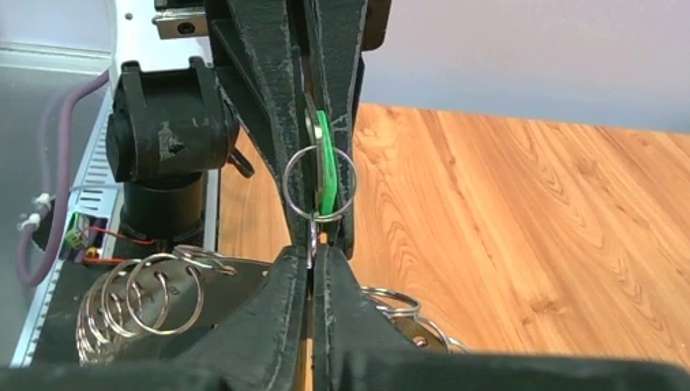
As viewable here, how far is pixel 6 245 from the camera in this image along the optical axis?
0.443m

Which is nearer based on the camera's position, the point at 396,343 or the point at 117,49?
the point at 396,343

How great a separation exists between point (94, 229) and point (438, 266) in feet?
0.981

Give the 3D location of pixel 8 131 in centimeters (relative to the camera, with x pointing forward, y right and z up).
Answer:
(55.4, -33.1, 6.3)

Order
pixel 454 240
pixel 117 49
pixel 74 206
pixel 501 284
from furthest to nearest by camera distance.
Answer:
1. pixel 454 240
2. pixel 501 284
3. pixel 74 206
4. pixel 117 49

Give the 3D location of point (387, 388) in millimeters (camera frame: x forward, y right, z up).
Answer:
(33, 2, -11)

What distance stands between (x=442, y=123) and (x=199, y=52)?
1.283 feet

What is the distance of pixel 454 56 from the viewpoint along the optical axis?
2.513 feet

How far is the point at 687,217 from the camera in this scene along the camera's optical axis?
0.674 metres

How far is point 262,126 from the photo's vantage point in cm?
18.8

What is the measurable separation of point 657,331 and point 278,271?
0.502m

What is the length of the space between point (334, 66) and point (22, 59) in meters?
0.643

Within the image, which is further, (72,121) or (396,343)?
(72,121)

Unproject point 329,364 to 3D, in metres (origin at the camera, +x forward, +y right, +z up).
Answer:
(0.076, -0.002, -0.022)

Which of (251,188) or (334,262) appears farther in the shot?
(251,188)

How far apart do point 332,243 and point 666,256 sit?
1.850 ft

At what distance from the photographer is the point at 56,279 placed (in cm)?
42.8

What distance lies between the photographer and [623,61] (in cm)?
80.9

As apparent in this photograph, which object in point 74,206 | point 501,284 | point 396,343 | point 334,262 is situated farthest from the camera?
point 501,284

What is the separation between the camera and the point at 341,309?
10.0cm

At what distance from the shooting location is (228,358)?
0.256 feet

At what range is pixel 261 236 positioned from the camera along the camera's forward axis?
0.515 meters

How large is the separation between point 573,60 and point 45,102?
657mm
